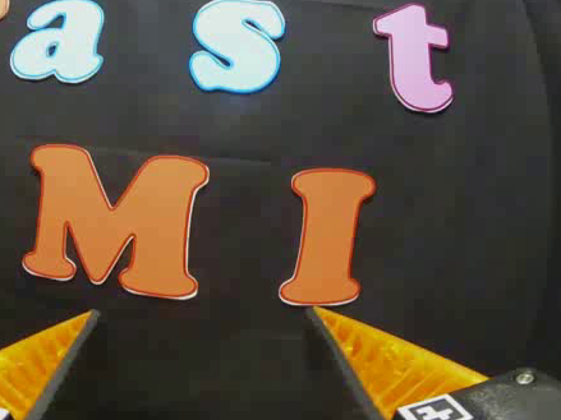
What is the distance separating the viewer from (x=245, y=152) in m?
0.754

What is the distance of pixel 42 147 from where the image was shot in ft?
2.290

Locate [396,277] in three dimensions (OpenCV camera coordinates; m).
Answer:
(0.233, 0.159, 0.788)

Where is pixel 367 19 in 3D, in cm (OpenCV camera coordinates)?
(20.9, -45.7, 79.4)

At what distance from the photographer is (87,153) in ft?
2.333

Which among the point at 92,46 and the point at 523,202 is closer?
the point at 92,46

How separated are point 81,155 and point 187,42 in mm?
335

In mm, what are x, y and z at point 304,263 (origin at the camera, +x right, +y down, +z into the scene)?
(48, 116, 768)

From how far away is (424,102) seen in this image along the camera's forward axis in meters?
0.802

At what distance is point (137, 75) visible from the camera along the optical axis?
0.724 metres

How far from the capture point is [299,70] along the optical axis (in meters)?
0.770

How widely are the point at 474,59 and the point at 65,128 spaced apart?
92.3 centimetres

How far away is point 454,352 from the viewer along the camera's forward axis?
0.796 m

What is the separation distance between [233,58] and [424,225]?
1.777ft

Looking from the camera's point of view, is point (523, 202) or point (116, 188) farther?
point (523, 202)

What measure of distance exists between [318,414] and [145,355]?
386 mm

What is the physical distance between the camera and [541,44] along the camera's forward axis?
0.846 metres

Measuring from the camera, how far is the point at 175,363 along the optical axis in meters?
0.740

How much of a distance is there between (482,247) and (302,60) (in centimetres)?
59.1

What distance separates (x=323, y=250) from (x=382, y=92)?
37.7 cm
